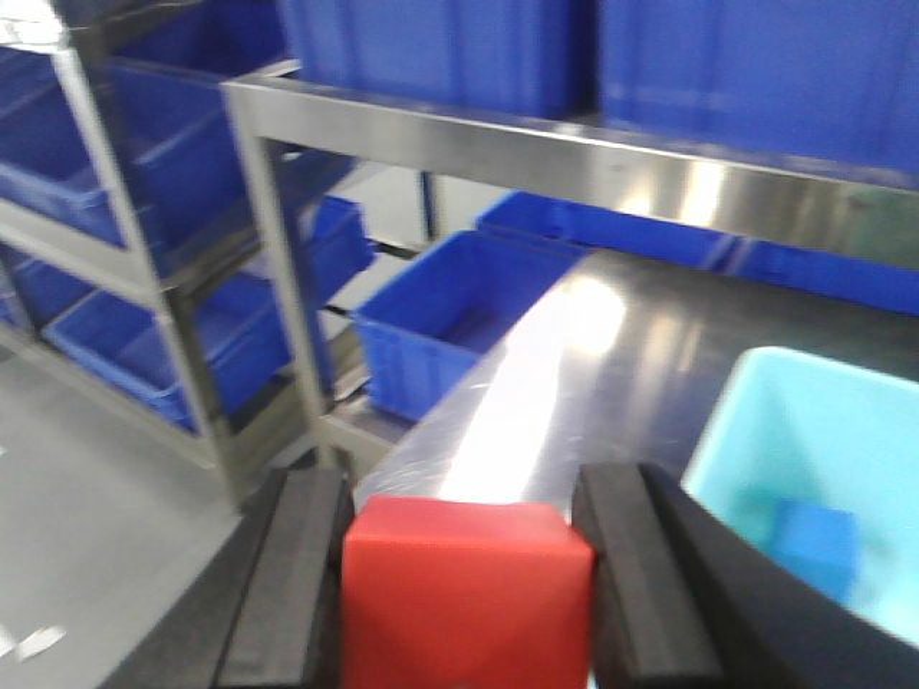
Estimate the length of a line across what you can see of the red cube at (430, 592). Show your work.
Physical size ≈ 3.3 cm
Endpoints: (342, 592), (590, 592)
Apparent size = 590 - 342 = 248 px
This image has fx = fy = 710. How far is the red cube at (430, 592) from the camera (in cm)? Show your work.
Depth = focal length × physical size / apparent size = 710 × 3.3 / 248 = 9.4 cm
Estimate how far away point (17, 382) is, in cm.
180.8
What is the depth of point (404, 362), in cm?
101.6
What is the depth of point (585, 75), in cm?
71.4
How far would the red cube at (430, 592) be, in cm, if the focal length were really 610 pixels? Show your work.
Depth = focal length × physical size / apparent size = 610 × 3.3 / 248 = 8.1 cm
